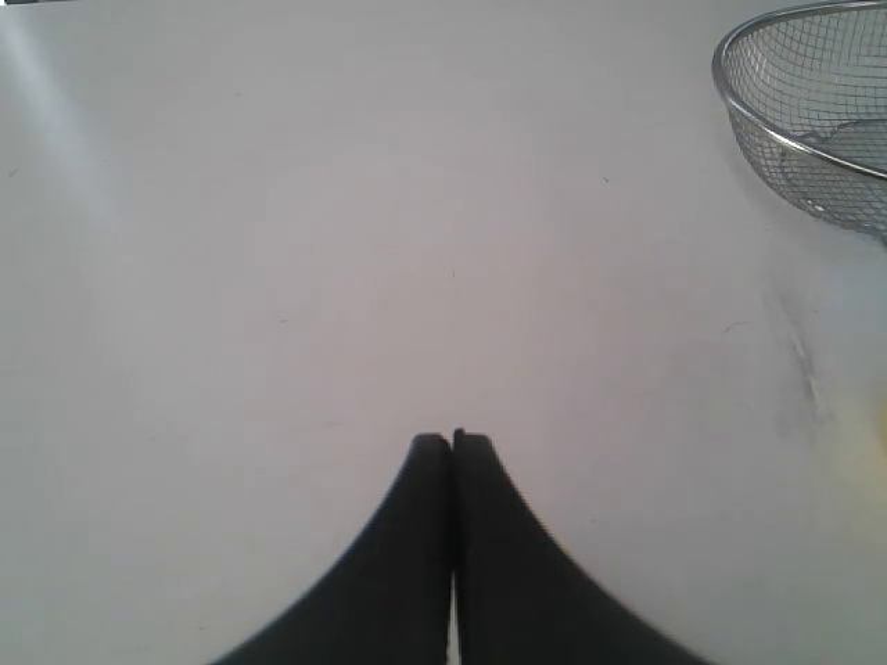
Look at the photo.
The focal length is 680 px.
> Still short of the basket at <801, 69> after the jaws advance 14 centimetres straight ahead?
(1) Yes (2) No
1
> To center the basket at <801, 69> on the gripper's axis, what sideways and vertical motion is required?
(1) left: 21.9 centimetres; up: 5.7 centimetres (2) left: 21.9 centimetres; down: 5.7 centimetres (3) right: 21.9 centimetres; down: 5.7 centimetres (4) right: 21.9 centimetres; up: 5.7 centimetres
4
